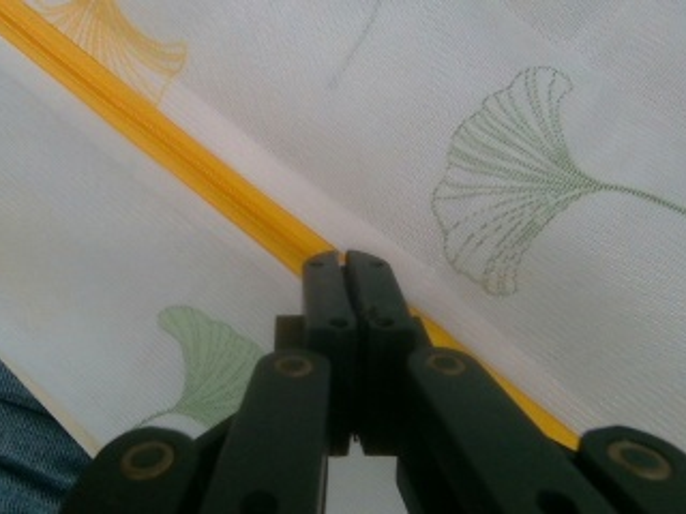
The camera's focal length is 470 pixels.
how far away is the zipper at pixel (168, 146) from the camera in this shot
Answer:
about 0.126 meters
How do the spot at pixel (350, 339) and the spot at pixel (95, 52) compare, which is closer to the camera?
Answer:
the spot at pixel (350, 339)
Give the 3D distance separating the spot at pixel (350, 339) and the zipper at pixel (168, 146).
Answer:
about 0.084 meters
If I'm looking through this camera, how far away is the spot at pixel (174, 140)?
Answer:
about 0.126 meters
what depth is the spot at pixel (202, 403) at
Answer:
about 0.127 meters
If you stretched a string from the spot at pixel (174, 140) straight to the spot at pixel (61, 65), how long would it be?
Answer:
about 0.042 meters
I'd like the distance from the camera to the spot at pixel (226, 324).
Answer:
about 0.126 meters
